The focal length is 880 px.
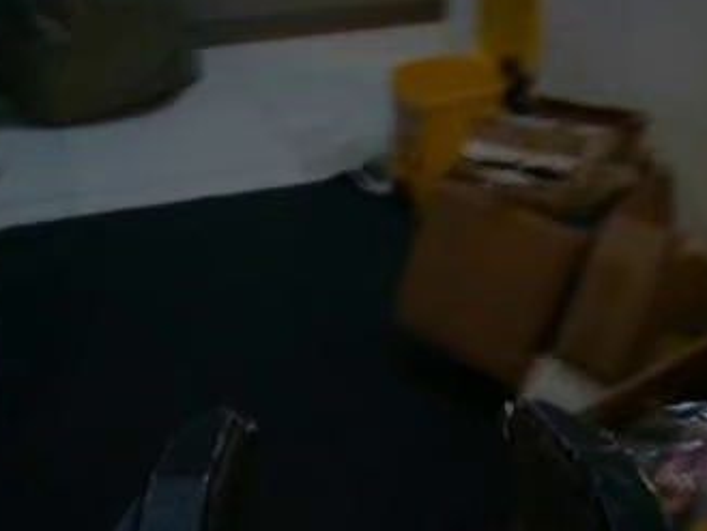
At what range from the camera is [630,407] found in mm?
849

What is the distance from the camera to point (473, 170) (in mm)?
1303

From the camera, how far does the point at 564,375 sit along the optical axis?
1.197 metres

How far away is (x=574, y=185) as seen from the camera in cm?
121.5

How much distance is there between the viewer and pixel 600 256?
1173 millimetres

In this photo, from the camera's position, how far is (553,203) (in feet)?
4.012

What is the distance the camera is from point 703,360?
2.977ft

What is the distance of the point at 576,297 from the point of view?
1.196 meters

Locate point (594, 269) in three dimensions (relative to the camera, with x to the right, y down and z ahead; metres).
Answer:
(0.318, 0.007, 1.178)

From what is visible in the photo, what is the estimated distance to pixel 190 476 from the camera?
0.086 metres
